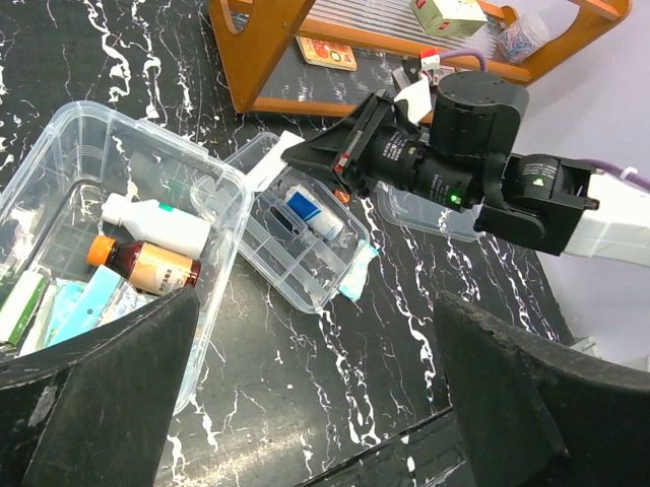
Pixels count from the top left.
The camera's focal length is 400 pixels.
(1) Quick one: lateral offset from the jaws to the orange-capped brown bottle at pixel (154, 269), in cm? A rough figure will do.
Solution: 15 centimeters left
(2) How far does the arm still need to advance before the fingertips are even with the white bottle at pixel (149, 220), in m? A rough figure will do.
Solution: 0.19 meters
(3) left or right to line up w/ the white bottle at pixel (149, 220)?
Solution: Left
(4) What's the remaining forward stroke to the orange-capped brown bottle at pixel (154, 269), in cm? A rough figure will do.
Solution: 14 centimeters
